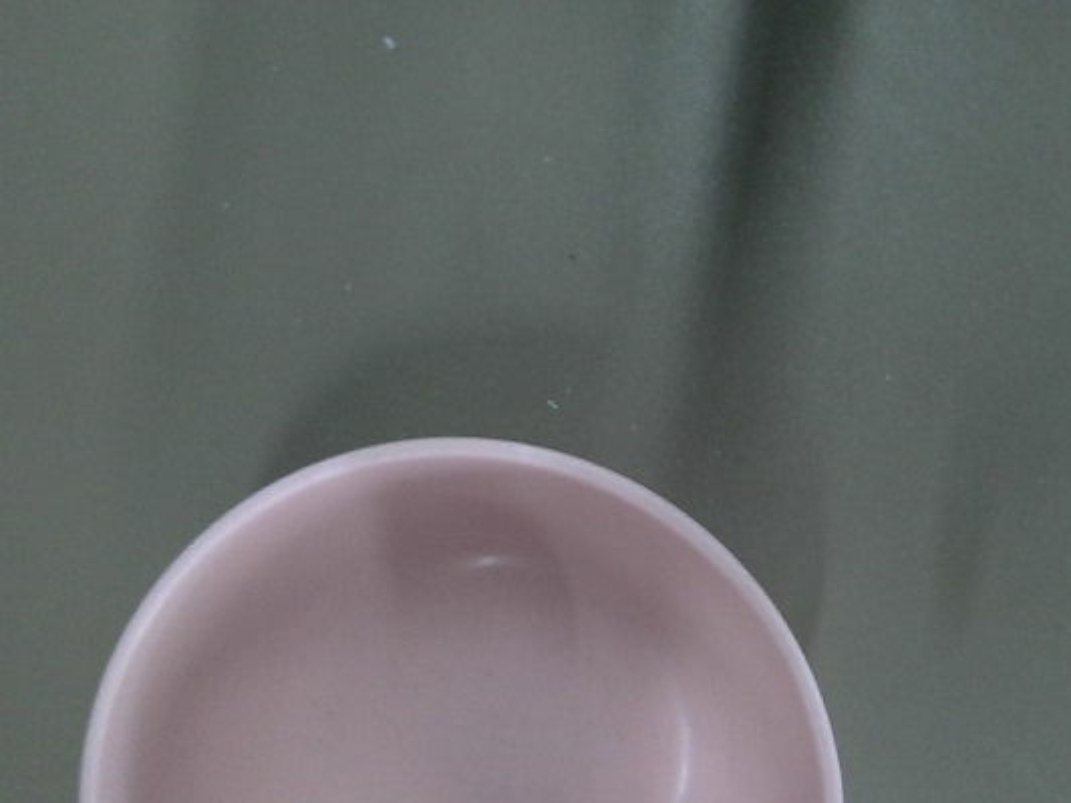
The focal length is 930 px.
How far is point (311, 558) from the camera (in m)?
0.182
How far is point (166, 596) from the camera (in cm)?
16.4
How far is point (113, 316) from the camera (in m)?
0.215
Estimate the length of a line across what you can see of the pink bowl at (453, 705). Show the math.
Actual span ~ 12.8 cm
Edge pixels: (97, 702), (820, 702)
Span in pixels = 820 - 97 = 723 px
